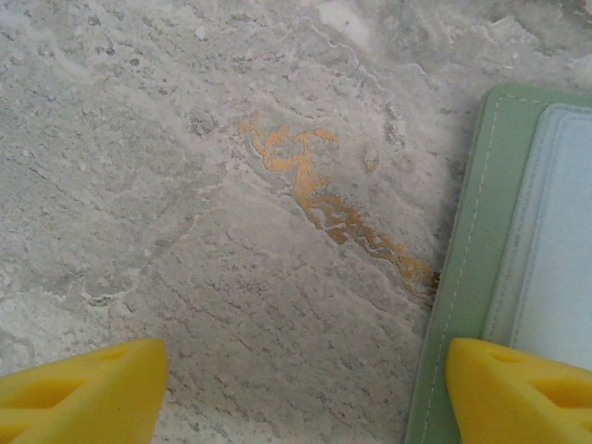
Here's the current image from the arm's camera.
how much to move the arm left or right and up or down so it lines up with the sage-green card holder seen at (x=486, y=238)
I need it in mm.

46 millimetres to the right and 28 millimetres up

